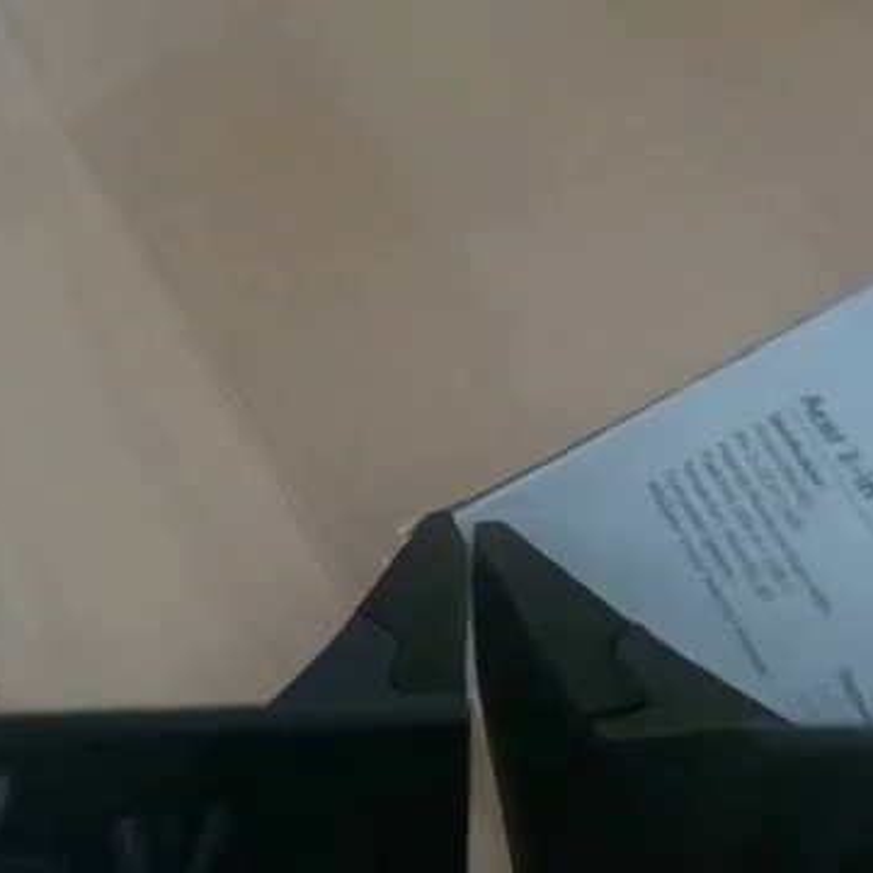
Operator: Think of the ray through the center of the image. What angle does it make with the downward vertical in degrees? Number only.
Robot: 12
